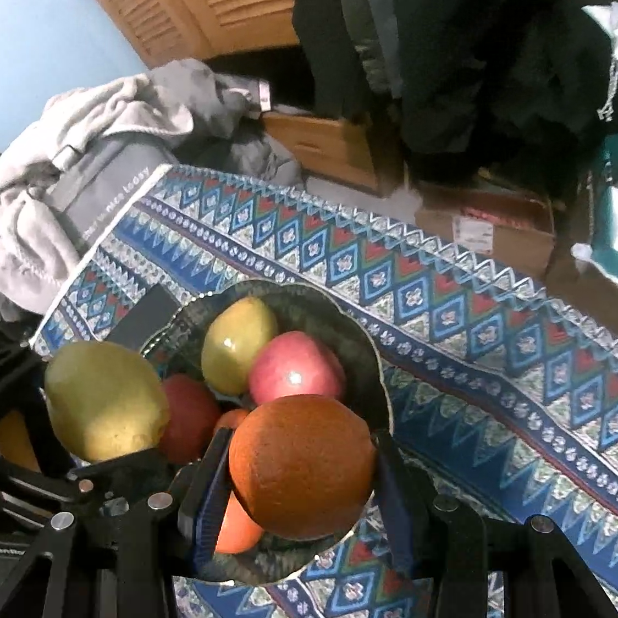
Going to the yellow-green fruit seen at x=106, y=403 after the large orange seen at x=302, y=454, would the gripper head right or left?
left
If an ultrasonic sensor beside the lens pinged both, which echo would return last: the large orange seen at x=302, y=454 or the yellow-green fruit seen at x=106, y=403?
the yellow-green fruit
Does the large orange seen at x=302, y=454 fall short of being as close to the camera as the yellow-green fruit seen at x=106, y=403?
no
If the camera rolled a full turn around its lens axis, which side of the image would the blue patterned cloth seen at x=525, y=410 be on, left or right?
right
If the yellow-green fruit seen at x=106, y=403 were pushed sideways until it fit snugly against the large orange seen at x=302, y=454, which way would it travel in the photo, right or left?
right
